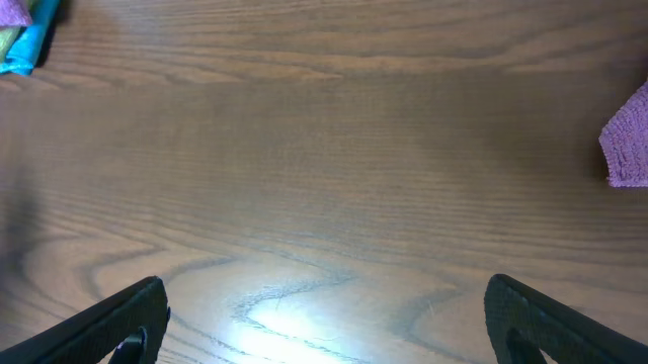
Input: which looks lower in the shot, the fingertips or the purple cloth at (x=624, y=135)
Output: the fingertips
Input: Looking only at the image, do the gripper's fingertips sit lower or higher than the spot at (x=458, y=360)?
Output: higher
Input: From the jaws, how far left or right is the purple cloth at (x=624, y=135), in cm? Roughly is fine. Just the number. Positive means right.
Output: +21
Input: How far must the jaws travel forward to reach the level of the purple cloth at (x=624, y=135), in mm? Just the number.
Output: 150
